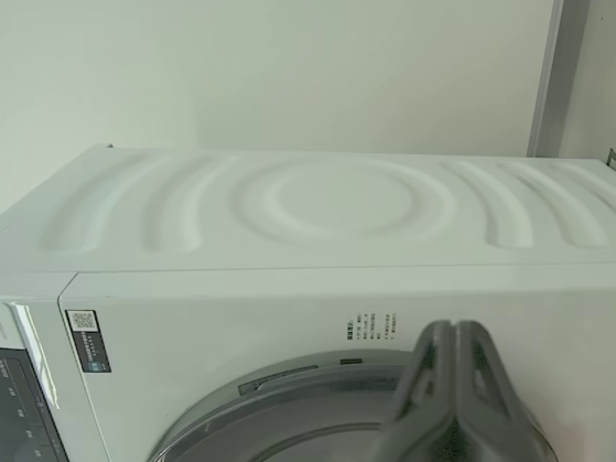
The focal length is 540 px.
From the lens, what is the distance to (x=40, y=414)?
543 mm

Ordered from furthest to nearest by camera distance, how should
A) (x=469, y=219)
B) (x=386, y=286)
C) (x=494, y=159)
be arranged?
(x=494, y=159)
(x=469, y=219)
(x=386, y=286)

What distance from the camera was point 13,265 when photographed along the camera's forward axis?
54.8cm

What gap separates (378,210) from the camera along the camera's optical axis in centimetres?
65.0

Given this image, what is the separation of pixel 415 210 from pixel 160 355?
32.5cm

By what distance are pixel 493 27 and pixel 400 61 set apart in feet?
0.532

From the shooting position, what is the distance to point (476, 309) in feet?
1.551

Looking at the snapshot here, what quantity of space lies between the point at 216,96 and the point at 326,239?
0.537 metres

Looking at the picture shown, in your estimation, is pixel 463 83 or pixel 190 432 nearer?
pixel 190 432

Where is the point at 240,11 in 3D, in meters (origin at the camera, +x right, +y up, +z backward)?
(-0.097, 0.338, -0.965)

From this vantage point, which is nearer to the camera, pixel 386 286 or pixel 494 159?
pixel 386 286

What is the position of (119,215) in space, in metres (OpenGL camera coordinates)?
(-0.195, 0.012, -0.642)

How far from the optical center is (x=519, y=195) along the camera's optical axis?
26.33 inches

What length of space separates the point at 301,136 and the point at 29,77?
450 mm

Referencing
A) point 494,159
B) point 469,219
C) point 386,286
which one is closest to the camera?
point 386,286

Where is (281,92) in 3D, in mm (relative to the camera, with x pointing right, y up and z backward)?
(-39, 230, -1005)

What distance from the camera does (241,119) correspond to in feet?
3.394

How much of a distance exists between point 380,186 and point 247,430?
360mm

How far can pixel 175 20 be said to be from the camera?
0.991 m

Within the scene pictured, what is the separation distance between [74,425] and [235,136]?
61.7cm

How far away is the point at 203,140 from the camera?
1059 millimetres

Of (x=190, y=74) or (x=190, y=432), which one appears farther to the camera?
(x=190, y=74)

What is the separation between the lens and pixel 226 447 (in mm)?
511
